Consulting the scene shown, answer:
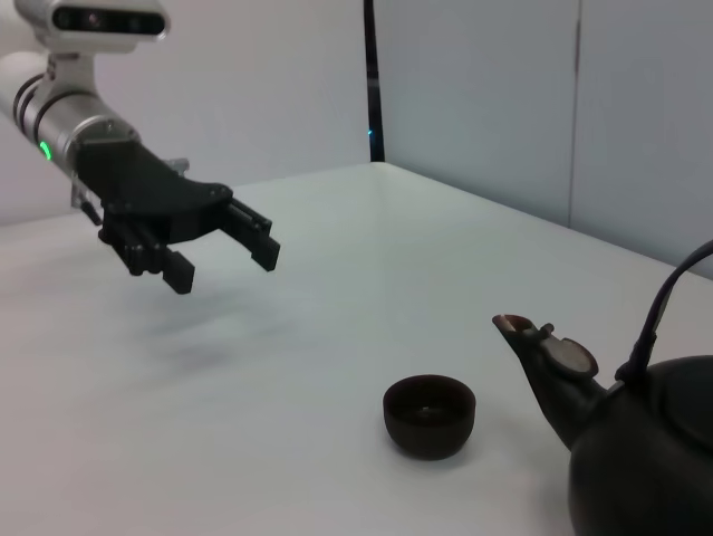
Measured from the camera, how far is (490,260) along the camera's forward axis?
2.096ft

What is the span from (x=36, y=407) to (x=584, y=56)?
55.1 centimetres

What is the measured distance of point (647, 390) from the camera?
0.270 meters

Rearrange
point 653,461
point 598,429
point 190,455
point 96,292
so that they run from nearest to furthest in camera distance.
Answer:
1. point 653,461
2. point 598,429
3. point 190,455
4. point 96,292

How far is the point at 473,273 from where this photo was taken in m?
0.615

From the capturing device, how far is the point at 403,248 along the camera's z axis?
68.2 cm

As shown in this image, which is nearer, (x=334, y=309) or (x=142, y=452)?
(x=142, y=452)

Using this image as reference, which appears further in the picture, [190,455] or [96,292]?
[96,292]

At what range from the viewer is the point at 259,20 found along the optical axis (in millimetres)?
874

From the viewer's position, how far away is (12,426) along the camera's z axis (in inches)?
16.71

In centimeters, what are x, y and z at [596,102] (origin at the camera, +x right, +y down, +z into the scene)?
(22.9, -15.8, 64.8)

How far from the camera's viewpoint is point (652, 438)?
251 mm

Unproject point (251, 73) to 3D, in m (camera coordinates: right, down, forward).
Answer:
(-0.137, -0.255, 0.892)

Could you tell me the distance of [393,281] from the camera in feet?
1.983

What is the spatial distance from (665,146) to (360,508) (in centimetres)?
43.1

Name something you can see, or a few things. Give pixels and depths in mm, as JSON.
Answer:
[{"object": "teacup", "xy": [429, 415], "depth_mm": 395}]

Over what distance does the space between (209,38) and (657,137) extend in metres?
0.544

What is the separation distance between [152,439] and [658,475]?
0.926 feet
